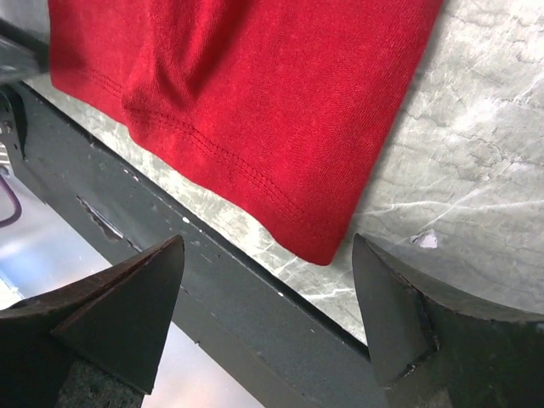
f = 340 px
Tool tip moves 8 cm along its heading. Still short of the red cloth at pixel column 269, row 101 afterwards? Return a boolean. False
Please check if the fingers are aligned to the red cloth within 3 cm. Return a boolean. False
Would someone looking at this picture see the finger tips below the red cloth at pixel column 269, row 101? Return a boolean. True
